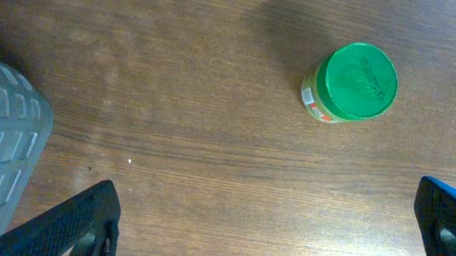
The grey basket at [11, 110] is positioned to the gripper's left.
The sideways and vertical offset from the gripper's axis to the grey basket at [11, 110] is 18.1 centimeters left and 3.4 centimeters down.
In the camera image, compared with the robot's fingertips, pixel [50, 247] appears lower.
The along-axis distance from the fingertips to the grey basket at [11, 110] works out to 11.0 centimeters.
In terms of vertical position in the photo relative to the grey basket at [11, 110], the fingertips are further down.
